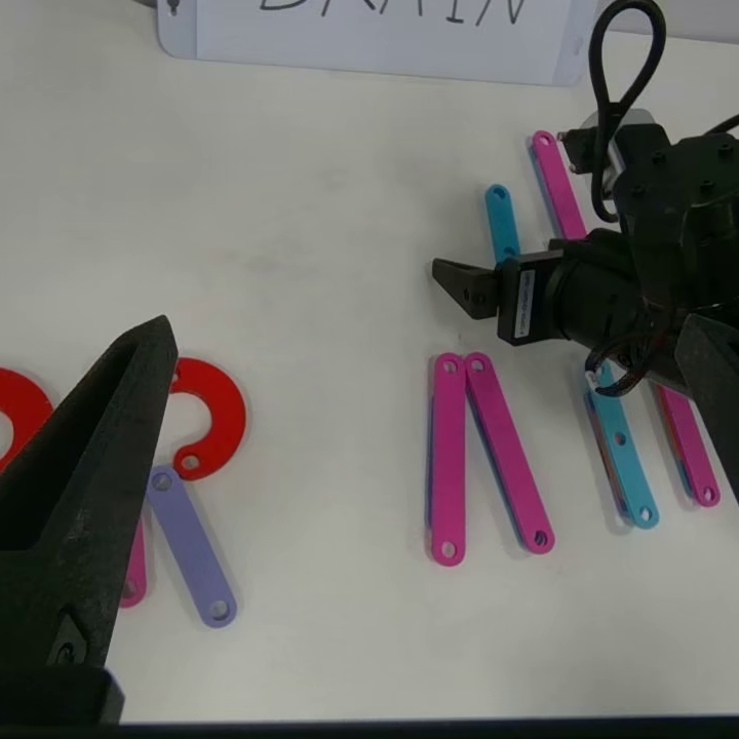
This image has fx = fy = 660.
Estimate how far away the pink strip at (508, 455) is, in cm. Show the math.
True size ~ 13.0 cm
Edge pixels: (473, 353), (542, 552)
Size in the image = sqrt((542 - 473)**2 + (552 - 353)**2) = 211 px
Depth = focal length * true size / size in the image = 660 * 13.0 / 211 = 40.7 cm
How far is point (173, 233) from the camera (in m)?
0.402
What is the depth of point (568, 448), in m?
0.434
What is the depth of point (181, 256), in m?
0.398
